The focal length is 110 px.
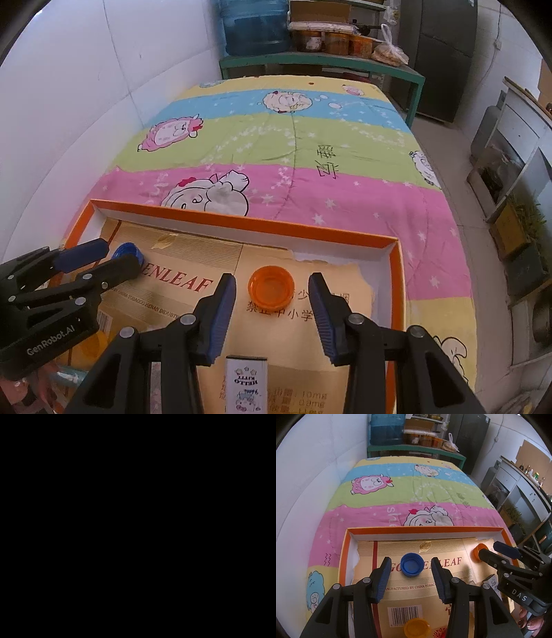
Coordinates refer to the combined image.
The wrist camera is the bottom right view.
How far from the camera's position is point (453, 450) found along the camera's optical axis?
0.666 meters

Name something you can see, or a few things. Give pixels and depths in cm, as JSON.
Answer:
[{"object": "quilt", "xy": [396, 495], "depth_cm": 23.1}, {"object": "blue cap", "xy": [412, 567], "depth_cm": 13.5}, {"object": "tray", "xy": [424, 530], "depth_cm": 15.0}]

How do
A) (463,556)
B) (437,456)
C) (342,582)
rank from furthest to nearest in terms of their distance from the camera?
(437,456), (463,556), (342,582)

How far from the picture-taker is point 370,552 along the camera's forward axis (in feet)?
0.478

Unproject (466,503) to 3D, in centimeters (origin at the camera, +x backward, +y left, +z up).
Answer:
(-25.4, -14.9, 7.8)

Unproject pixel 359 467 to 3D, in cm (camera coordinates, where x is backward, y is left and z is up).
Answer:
(-32.3, 20.4, 25.2)

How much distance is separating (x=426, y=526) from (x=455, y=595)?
0.324 ft

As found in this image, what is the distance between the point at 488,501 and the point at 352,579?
16.98 inches

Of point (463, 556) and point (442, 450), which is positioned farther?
point (442, 450)

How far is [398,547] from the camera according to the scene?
15.6cm

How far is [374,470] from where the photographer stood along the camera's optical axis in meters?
0.307

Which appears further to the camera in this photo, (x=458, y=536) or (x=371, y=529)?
(x=458, y=536)

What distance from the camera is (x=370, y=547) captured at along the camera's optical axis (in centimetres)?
15.0

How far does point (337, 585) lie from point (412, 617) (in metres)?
0.093

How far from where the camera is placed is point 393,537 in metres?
0.154

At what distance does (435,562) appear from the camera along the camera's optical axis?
102mm

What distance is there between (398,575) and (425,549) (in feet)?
0.185

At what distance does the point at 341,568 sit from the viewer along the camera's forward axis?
0.323 feet
